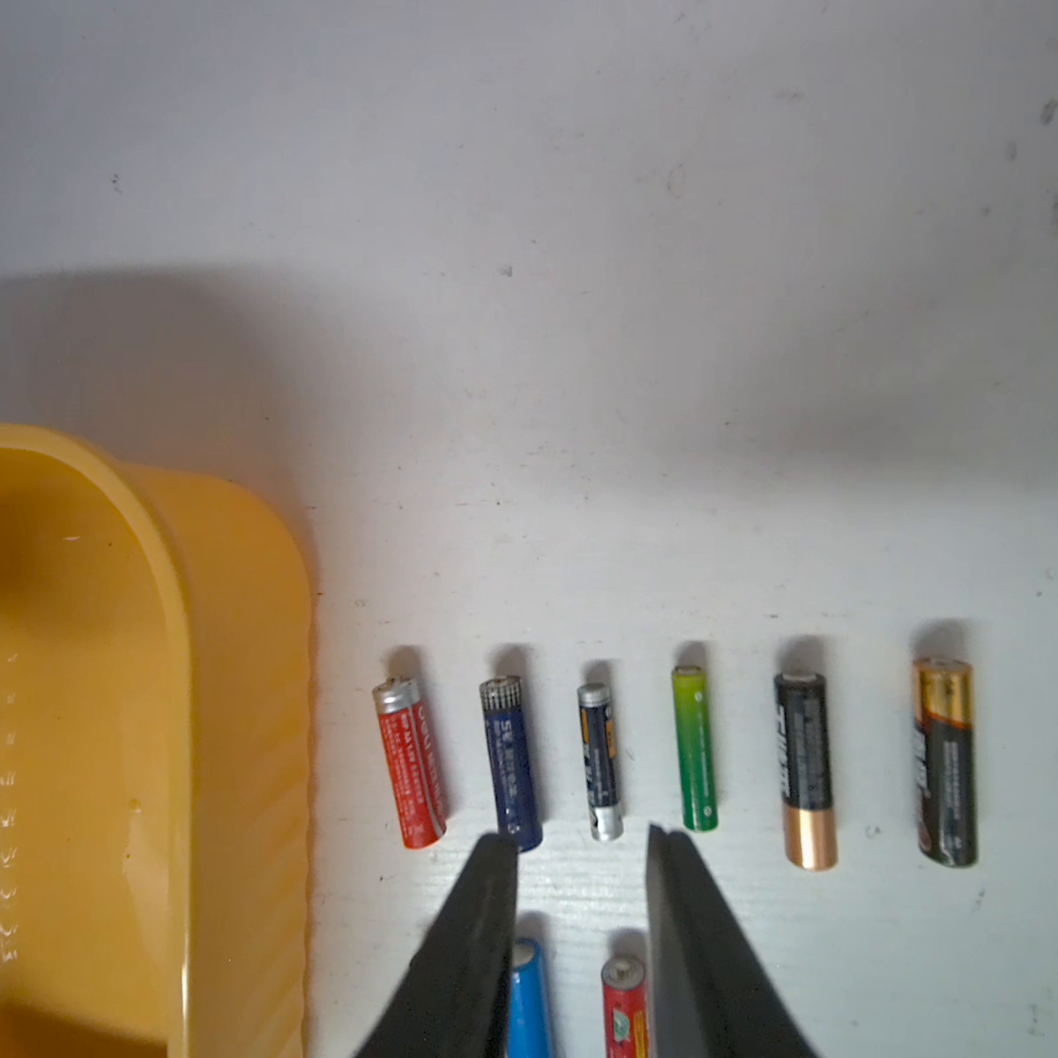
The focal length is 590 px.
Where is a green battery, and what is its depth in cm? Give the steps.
Pixel: (689, 677)
Opposite edges: (688, 666), (701, 830)
Apparent span = √((701 − 688)² + (830 − 666)²) = 165 px
True span ≈ 4.4 cm
Depth = focal length × true span / apparent span = 590 × 4.4 / 165 = 15.7 cm
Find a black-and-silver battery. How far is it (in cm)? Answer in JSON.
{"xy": [594, 696], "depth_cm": 17.3}
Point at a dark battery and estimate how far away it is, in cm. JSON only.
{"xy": [500, 692], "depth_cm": 17.5}
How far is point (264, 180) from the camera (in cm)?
19.7
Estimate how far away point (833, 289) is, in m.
0.166
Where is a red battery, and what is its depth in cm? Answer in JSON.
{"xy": [412, 762], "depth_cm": 18.2}
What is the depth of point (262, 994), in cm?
17.2
